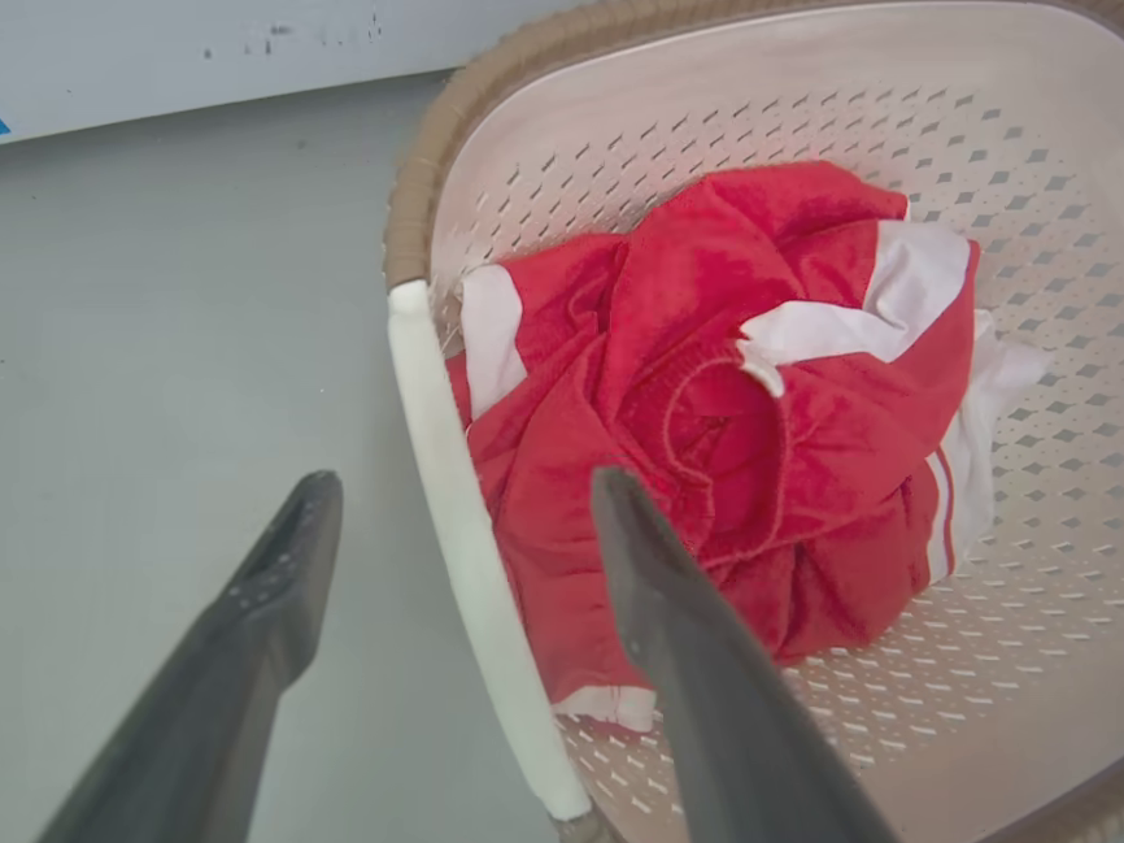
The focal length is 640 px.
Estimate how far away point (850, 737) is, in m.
0.23
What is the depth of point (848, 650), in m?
0.27
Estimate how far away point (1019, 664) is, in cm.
23.9
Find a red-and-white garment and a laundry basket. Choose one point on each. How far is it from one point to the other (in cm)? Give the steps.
Red-and-white garment: pixel (761, 429), depth ≈ 25.4 cm
Laundry basket: pixel (1083, 547), depth ≈ 26.9 cm
Offset across the image ≈ 15.8 cm
Depth offset = 26.9 − 25.4 = 1.5 cm
Total distance = √(offset across the image² + depth offset²) = √(15.8² + 1.5²) = 15.9 cm
